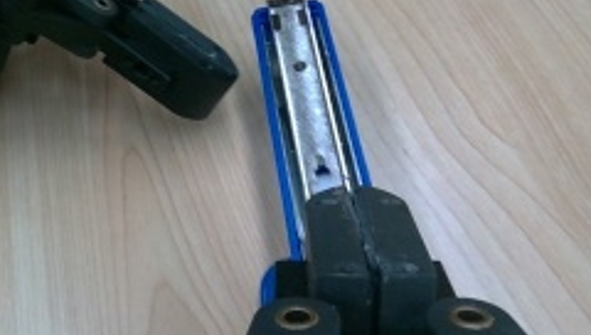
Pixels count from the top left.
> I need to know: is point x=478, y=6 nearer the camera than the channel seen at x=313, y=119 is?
no
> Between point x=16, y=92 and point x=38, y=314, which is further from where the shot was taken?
point x=16, y=92
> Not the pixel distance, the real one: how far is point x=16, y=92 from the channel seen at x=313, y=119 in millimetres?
approximately 141 millimeters
